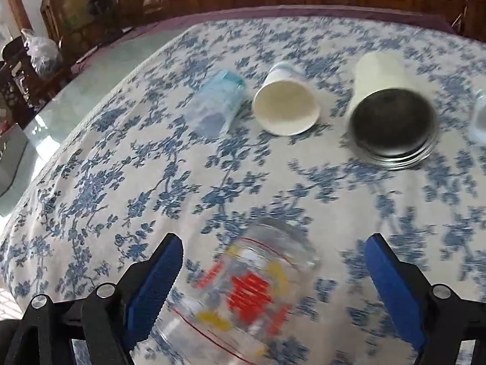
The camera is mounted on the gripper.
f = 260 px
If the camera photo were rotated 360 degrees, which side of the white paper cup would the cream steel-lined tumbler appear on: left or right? right
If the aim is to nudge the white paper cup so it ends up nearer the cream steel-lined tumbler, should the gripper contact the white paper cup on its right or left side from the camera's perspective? left
